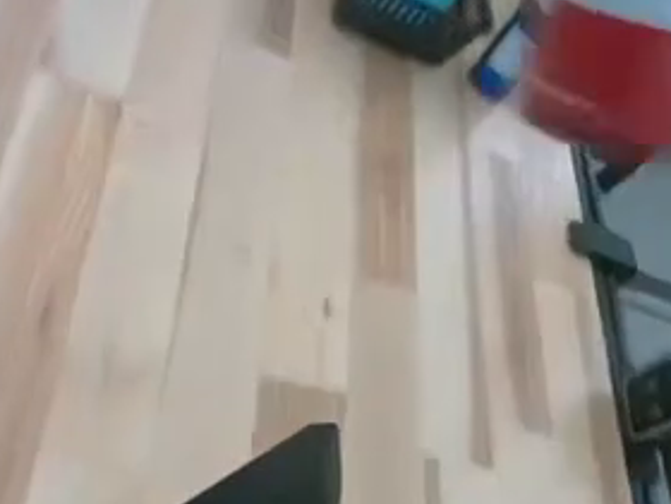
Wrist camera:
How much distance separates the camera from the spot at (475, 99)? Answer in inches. about 23.1 in
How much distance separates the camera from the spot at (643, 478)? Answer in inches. about 17.4 in
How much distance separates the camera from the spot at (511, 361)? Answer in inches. about 18.0 in
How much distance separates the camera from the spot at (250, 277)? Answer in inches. about 16.3 in
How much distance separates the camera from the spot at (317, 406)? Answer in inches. about 15.3 in
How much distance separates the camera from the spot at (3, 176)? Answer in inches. about 15.4 in
